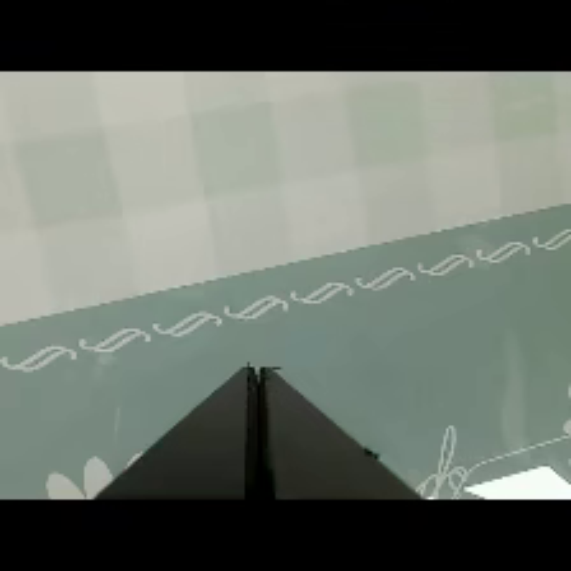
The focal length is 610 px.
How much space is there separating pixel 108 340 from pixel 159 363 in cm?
2.7

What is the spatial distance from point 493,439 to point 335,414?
0.097m

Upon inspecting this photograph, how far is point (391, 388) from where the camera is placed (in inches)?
12.94

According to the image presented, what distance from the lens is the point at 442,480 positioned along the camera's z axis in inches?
13.45

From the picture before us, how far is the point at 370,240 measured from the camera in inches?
12.47

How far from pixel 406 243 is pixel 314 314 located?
0.203 feet

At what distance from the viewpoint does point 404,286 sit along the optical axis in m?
0.324

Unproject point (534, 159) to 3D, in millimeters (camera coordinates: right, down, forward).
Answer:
(146, -75, 335)

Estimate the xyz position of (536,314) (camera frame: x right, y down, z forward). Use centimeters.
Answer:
(15.3, 1.1, 34.5)

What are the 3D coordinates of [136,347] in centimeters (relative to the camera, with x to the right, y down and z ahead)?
(-6.2, 2.5, 29.4)

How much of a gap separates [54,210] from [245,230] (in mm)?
89

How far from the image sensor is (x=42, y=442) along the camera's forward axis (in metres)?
0.288

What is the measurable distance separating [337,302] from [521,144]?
0.134m

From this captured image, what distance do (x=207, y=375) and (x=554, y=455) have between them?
8.31 inches

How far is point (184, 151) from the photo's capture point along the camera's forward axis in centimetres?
28.9

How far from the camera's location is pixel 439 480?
0.341 m

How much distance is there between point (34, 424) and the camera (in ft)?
0.939

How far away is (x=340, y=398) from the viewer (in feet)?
1.057
